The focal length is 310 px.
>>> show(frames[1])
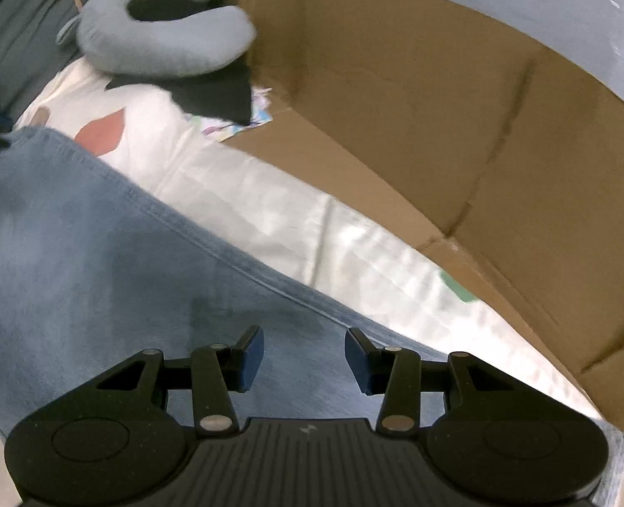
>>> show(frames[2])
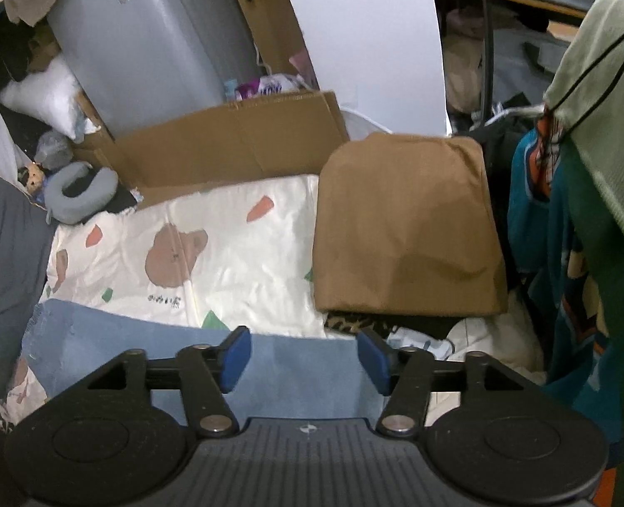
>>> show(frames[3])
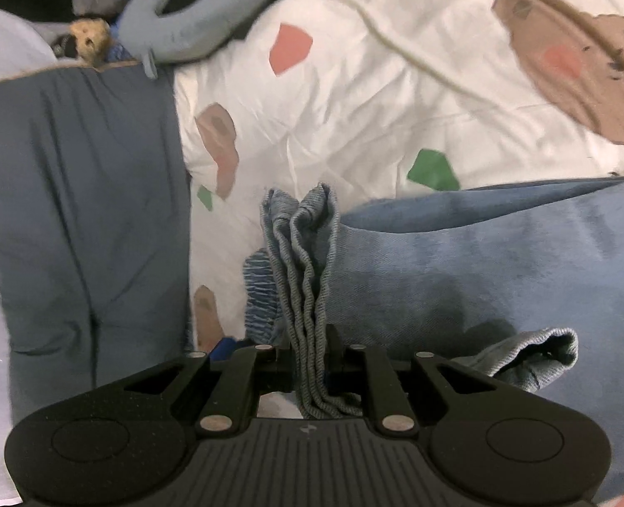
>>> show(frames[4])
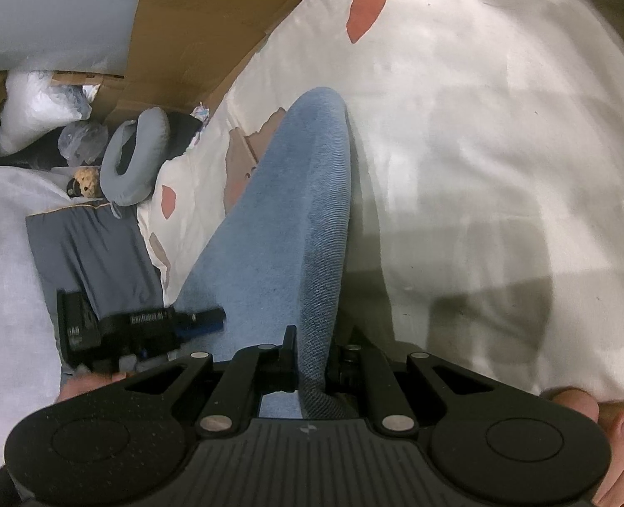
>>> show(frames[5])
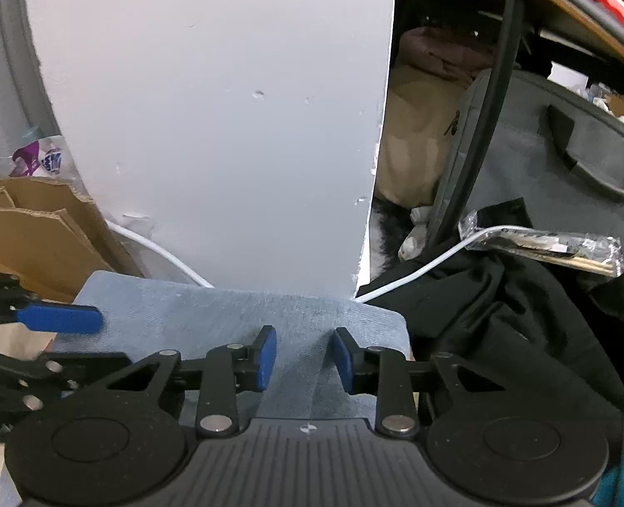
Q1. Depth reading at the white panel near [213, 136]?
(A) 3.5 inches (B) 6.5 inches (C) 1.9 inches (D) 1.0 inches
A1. B

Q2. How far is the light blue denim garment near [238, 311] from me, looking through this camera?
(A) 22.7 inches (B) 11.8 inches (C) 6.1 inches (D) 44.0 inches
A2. C

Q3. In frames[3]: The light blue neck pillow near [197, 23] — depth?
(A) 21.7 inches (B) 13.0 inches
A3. B

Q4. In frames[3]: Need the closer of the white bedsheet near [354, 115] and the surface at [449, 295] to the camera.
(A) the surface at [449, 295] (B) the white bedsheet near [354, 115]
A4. A

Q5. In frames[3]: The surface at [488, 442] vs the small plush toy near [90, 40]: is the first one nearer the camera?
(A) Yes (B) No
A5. A

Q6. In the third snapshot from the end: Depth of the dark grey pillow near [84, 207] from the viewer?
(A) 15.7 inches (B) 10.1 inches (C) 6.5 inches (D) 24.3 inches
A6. A

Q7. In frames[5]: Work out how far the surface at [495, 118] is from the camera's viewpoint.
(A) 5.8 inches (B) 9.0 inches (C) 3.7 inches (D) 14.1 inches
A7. B

